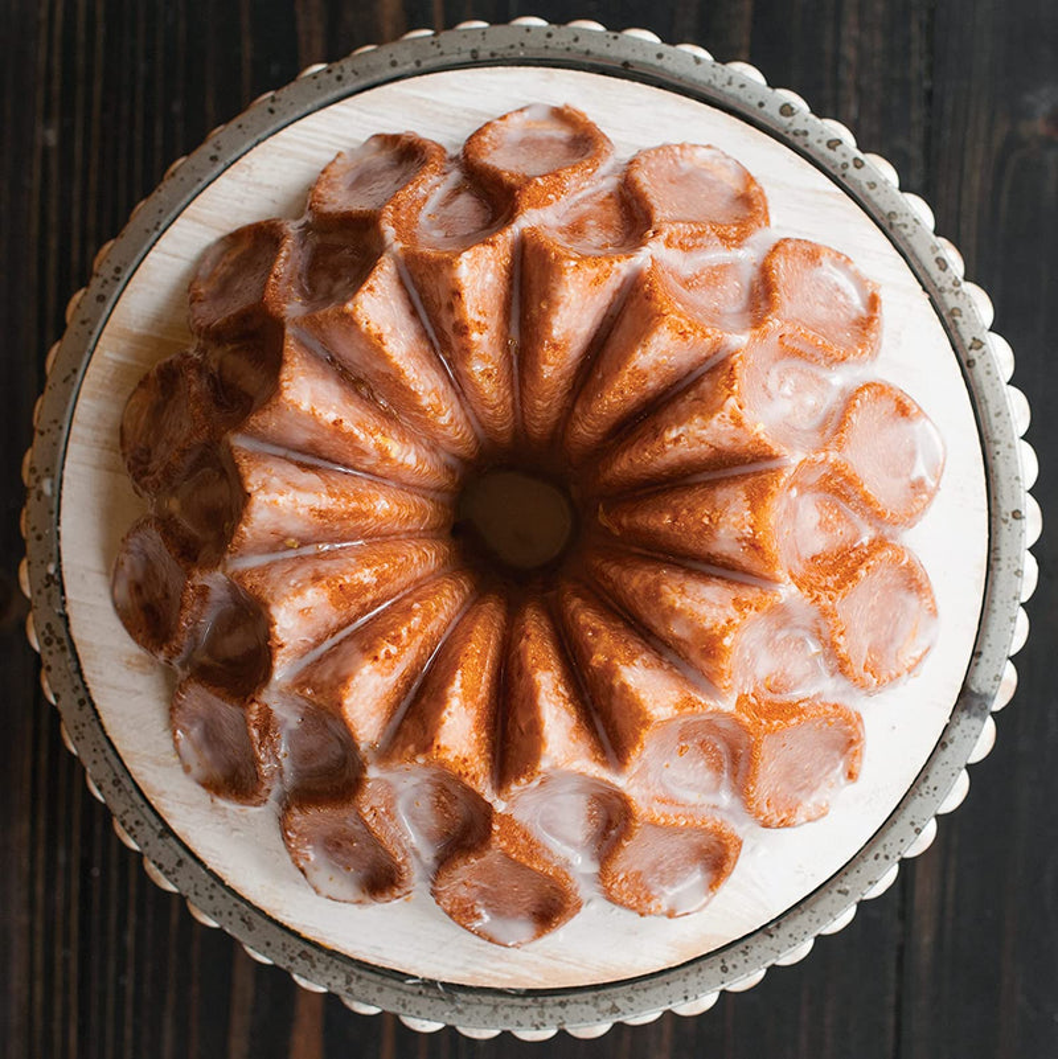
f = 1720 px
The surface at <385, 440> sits 19.6 in from the camera.
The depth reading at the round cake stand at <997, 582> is 20.8 in.
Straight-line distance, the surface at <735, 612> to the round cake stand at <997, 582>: 3.9 in.
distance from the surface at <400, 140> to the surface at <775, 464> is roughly 5.9 in
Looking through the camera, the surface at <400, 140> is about 20.4 in away.
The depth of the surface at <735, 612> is 18.9 in.
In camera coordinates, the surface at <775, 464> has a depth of 19.0 in.
